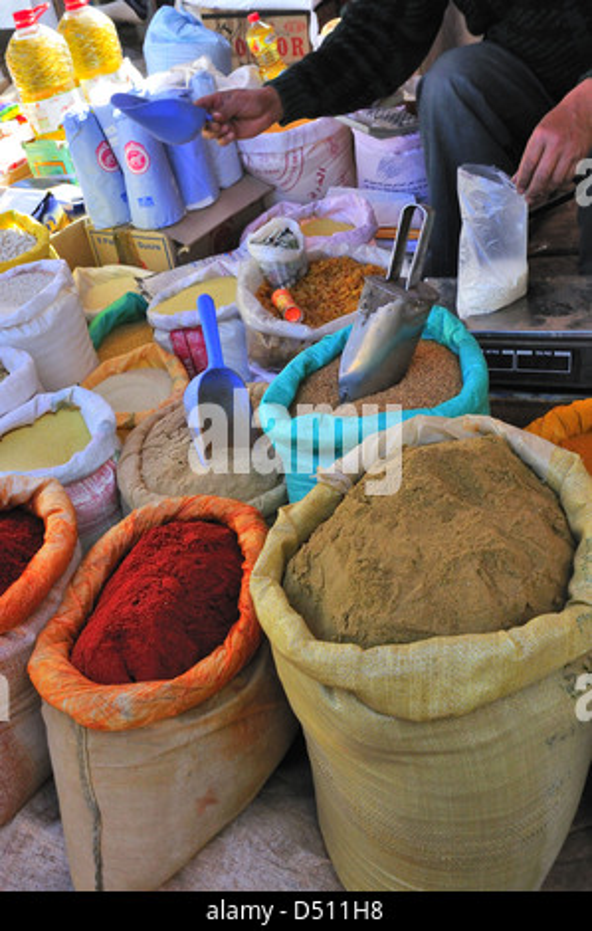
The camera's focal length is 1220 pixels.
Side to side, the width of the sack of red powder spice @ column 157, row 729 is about 0.33 metres.
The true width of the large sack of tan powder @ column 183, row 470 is 0.25 metres.
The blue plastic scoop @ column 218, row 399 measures 0.10 metres across.
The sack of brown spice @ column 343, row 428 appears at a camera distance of 1.69 metres.
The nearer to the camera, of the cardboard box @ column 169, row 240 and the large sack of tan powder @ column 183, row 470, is the large sack of tan powder.
